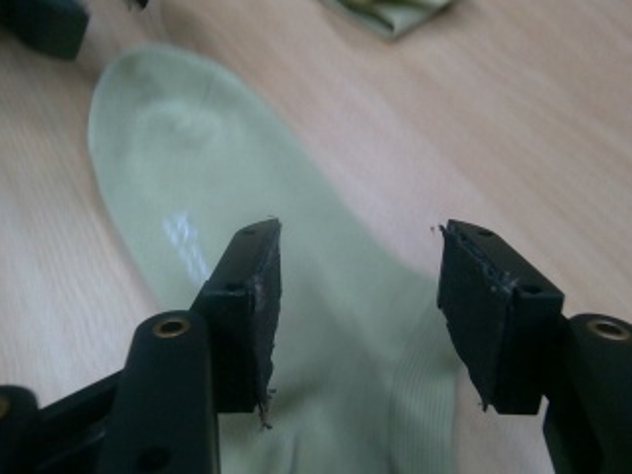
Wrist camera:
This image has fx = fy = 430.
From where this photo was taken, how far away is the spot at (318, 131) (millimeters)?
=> 186 mm
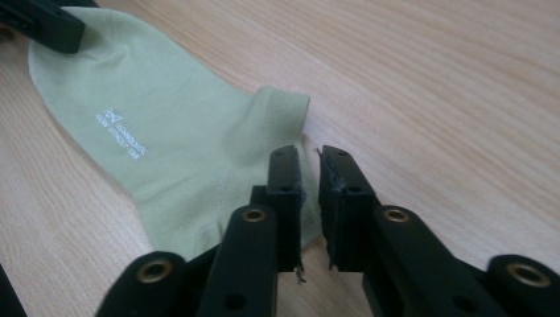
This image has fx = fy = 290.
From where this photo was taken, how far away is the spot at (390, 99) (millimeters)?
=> 151 mm
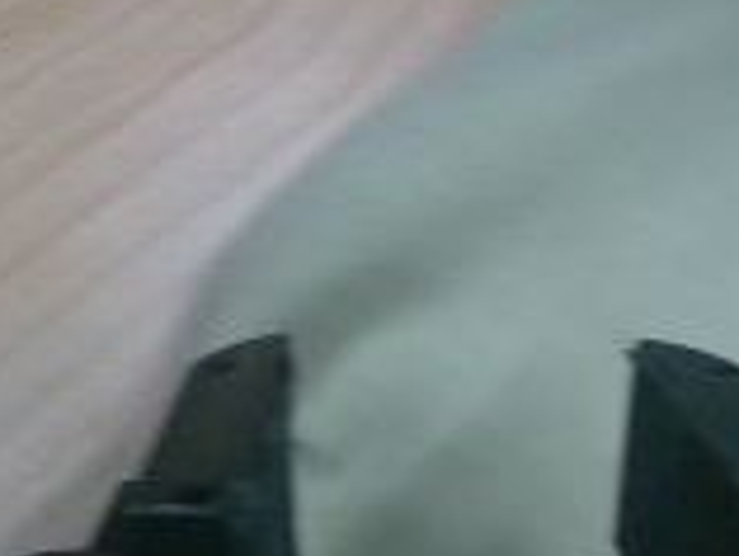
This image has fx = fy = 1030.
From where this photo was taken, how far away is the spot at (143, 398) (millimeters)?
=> 129 mm
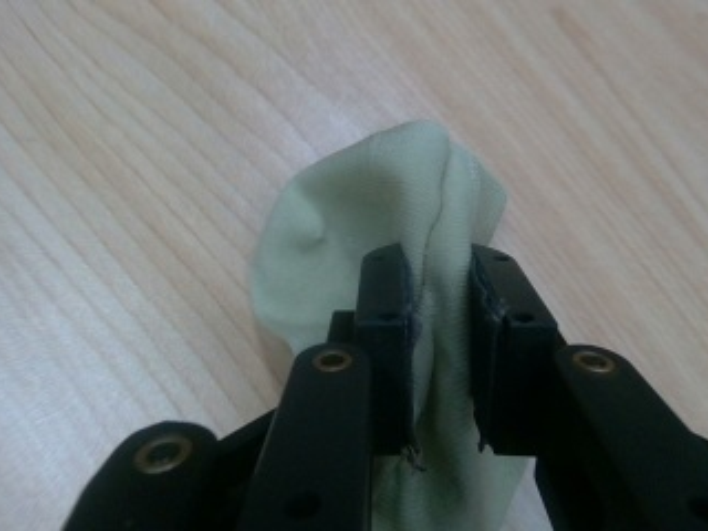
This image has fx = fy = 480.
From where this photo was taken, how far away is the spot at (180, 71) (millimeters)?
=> 135 mm
